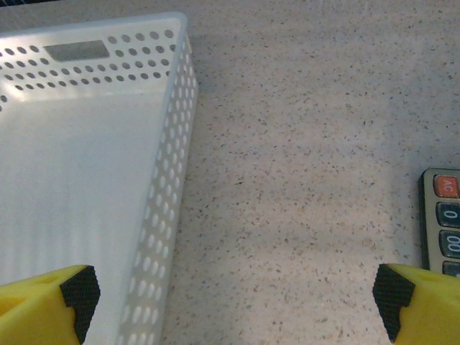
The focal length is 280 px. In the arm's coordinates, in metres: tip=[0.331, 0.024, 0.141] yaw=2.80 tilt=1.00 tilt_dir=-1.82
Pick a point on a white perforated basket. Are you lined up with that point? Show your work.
White perforated basket: pixel (172, 180)
Where the gripper would land if lowered straight down: (259, 313)
Offset right in the picture ≈ -0.061 m
Offset up in the picture ≈ 0.094 m
Picture right, in the arm's axes = (cos(yaw), sin(yaw)) = (cos(2.80), sin(2.80)) = (-0.942, 0.335)
Picture up, in the arm's axes = (-sin(yaw), cos(yaw)) = (-0.335, -0.942)
Move = offset right × picture right + offset up × picture up = -0.061 × (-0.942, 0.335) + 0.094 × (-0.335, -0.942) = (0.026, -0.109) m
Goal = tip + move = (0.331, 0.024) + (0.026, -0.109) = (0.357, -0.085) m
Length of the move = √(0.026² + (-0.109)²) = 0.112 m
Lined up (within 0.02 m)? 0.112 ≥ 0.02, so no
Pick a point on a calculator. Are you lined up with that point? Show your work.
Calculator: pixel (442, 231)
Where the gripper would land if lowered straight down: (259, 313)
Offset right in the picture ≈ 0.131 m
Offset up in the picture ≈ 0.048 m
Picture right, in the arm's axes = (cos(yaw), sin(yaw)) = (cos(2.80), sin(2.80)) = (-0.942, 0.335)
Picture up, in the arm's axes = (-sin(yaw), cos(yaw)) = (-0.335, -0.942)
Move = offset right × picture right + offset up × picture up = 0.131 × (-0.942, 0.335) + 0.048 × (-0.335, -0.942) = (-0.139, -0.001) m
Goal = tip + move = (0.331, 0.024) + (-0.139, -0.001) = (0.192, 0.023) m
Length of the move = √((-0.139)² + (-0.001)²) = 0.139 m
Lined up (within 0.02 m)? 0.139 ≥ 0.02, so no
